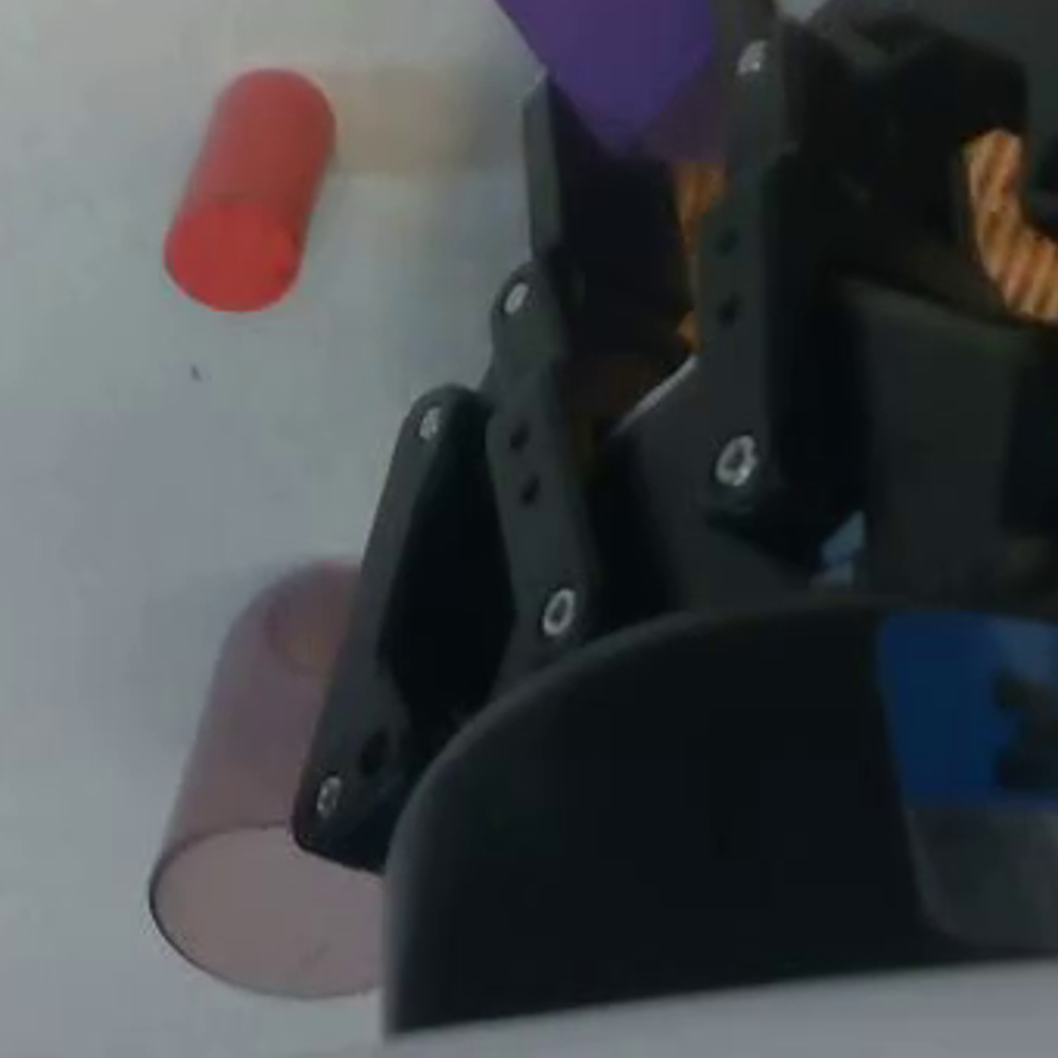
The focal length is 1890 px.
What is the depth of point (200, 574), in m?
0.539
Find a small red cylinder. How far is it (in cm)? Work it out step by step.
Pixel: (234, 247)
Endpoints: (193, 169), (311, 209)
Size in pixels = √((311 − 193)² + (209 − 169)²) = 125 px
Physical size ≈ 2.7 cm
Depth = focal length × physical size / size in pixels = 1890 × 2.7 / 125 = 40.8 cm
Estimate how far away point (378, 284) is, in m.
0.473
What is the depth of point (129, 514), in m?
0.528
